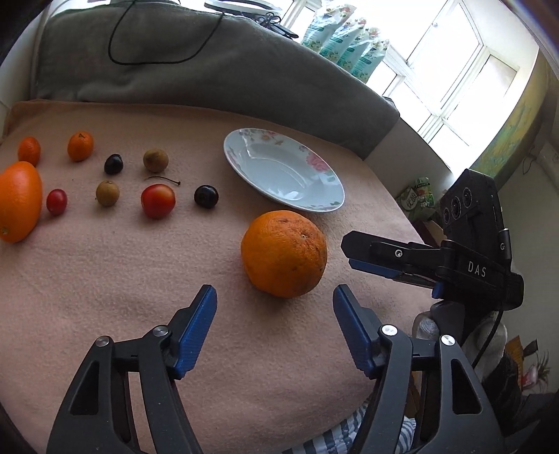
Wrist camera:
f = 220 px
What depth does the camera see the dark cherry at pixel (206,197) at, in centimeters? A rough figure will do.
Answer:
20 centimeters
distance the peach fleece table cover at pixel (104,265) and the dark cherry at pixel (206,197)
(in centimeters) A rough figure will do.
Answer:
12 centimeters
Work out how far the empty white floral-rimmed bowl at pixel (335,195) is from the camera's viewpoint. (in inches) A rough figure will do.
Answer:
11 inches
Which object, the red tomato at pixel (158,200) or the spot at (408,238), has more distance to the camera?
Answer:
The spot at (408,238)
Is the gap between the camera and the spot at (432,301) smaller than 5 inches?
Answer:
No
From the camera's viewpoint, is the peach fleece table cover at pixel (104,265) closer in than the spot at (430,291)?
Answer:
Yes
